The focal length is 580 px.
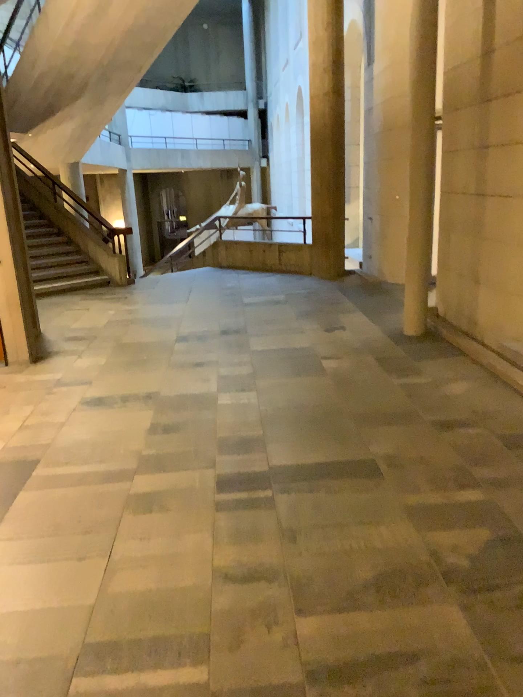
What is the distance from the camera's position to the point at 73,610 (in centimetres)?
223

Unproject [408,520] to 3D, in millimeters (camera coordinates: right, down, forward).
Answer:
(690, 834, 2695)

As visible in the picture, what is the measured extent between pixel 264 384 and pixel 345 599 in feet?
8.21

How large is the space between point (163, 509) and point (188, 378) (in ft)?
6.62

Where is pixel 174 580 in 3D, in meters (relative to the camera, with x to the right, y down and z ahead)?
(-0.35, 0.98, 2.37)

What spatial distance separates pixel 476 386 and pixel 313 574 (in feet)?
8.35

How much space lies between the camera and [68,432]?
12.7 feet

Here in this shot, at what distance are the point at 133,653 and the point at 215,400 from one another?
7.95ft

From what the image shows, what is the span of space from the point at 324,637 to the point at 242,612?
1.06 feet

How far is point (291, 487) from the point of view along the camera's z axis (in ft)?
9.97

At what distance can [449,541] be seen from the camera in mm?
2521

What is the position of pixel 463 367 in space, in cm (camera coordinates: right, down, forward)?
(169, 22, 484)

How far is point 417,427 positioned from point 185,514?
164 cm

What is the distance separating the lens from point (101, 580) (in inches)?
94.2

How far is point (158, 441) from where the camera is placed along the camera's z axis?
3680 millimetres

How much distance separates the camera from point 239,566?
2426mm

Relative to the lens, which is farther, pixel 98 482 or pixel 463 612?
pixel 98 482

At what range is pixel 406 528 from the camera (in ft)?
8.65

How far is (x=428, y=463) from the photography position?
3225mm
